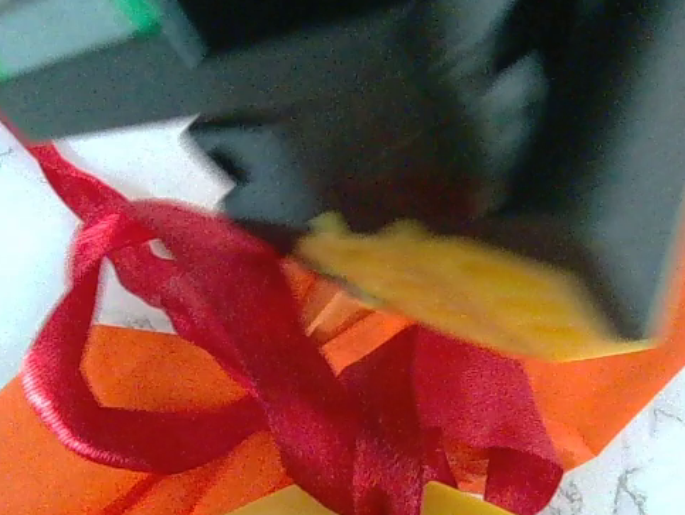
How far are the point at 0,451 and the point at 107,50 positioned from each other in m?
0.098

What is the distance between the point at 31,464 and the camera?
115mm

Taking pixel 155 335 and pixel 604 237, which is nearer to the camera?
pixel 604 237

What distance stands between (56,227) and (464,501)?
159mm

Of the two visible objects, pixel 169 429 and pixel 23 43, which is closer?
pixel 23 43

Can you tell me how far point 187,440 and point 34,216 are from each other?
107 millimetres

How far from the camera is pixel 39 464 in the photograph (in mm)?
115

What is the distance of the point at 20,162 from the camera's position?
18.7cm

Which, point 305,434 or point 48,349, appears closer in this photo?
point 305,434

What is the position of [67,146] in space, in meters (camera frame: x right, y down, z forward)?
(-0.091, -0.037, 0.190)

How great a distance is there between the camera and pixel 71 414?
0.337ft

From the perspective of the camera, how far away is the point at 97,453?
0.346 feet

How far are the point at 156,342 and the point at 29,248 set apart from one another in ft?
0.271

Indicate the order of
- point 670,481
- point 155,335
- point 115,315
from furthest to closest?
point 670,481 > point 115,315 > point 155,335

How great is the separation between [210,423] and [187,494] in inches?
0.62

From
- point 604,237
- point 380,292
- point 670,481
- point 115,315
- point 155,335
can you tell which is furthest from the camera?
point 670,481

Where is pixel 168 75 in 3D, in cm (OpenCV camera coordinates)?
(-1.5, -1.6, 5.0)

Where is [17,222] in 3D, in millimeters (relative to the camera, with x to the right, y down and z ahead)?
(-103, -11, 181)

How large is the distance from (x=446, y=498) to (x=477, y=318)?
0.027m

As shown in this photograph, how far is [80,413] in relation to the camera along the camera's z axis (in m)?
0.104

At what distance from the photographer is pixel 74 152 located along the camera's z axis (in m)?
0.190

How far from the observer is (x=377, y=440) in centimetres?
7.5

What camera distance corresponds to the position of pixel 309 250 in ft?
0.225
